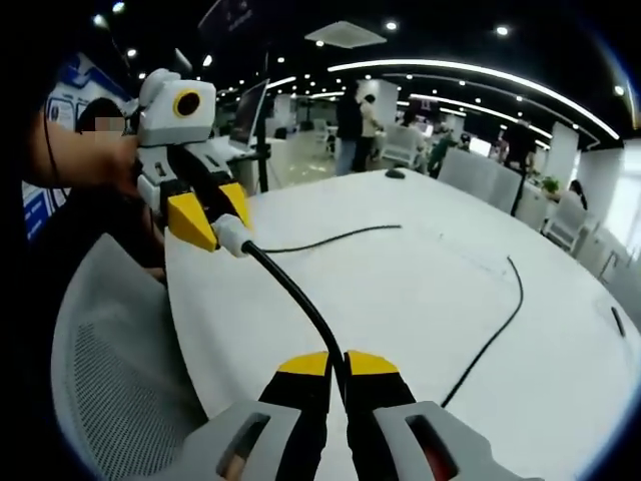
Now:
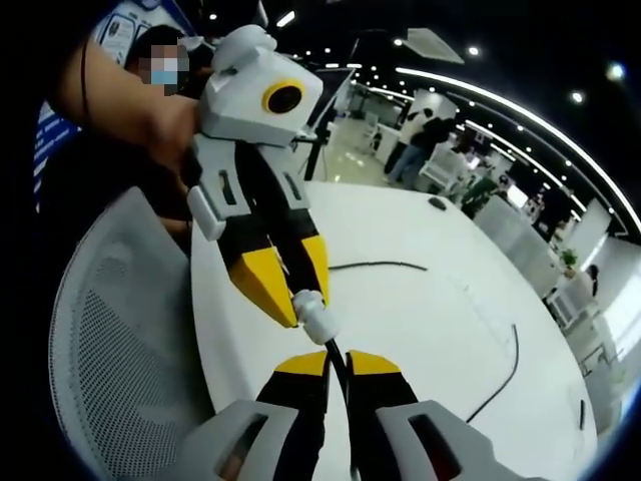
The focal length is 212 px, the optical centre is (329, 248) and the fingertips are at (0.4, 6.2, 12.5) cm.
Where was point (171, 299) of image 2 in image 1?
[154, 326]
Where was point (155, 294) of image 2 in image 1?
[138, 322]
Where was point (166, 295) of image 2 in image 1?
[149, 322]
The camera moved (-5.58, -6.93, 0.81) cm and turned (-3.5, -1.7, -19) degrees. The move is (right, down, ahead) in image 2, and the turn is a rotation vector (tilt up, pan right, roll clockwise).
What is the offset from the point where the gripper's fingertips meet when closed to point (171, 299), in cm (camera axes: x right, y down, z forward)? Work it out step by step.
Same point in image 1: (154, 326)
Lens distortion: too large to triangulate
Depth by eye ~ 24.1 cm
Right of the camera ~ -23.1 cm
Down from the camera ~ 7.3 cm
From the fingertips = (right, down, depth) - fingertips = (-23.1, 7.3, 24.1) - (0.4, 6.2, 12.5) = (-23.5, 1.1, 11.6) cm
Would the fingertips close on that exact spot? no
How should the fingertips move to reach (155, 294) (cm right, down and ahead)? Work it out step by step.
Same point in image 1: (138, 322)
Lens distortion: too large to triangulate
Depth by eye ~ 21.2 cm
Right of the camera ~ -23.7 cm
Down from the camera ~ 6.2 cm
From the fingertips = (right, down, depth) - fingertips = (-23.7, 6.2, 21.2) - (0.4, 6.2, 12.5) = (-24.1, 0.0, 8.7) cm
Would the fingertips close on that exact spot? no
